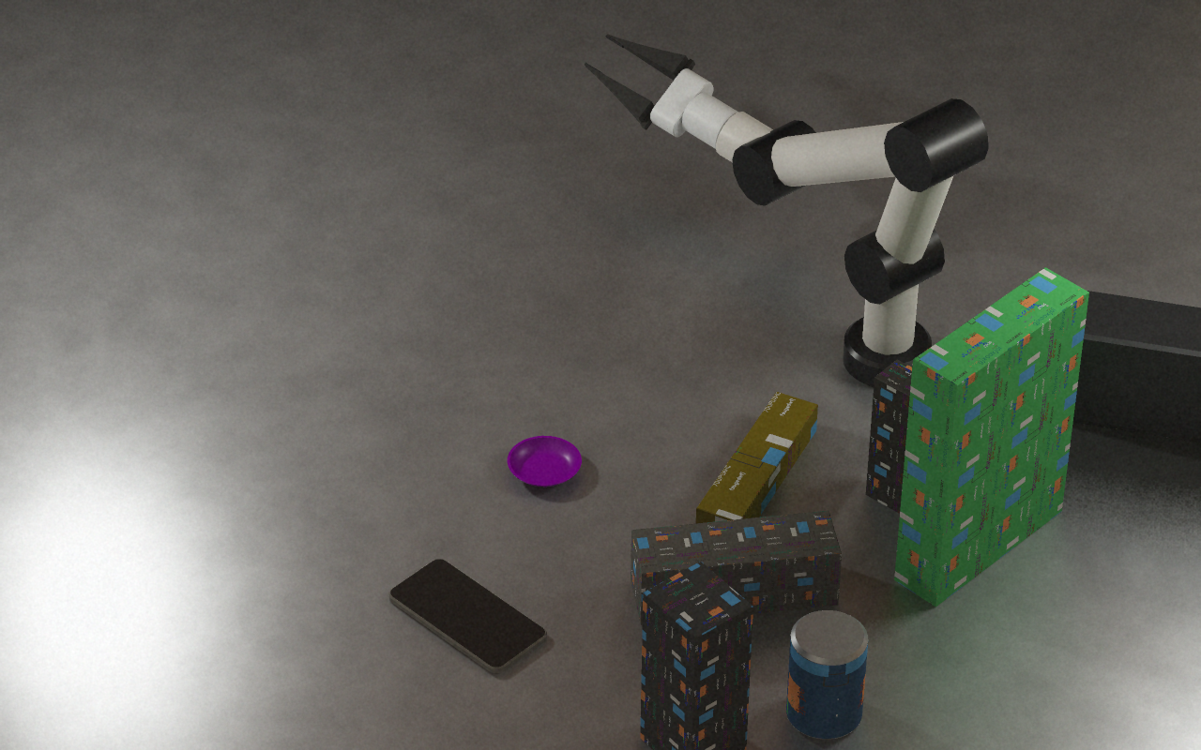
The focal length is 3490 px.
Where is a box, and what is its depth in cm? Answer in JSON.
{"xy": [747, 559], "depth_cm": 346.8}
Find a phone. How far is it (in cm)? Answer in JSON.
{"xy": [467, 615], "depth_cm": 349.6}
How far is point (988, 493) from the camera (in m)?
3.48
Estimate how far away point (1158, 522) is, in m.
3.62
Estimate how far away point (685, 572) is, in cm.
327.2
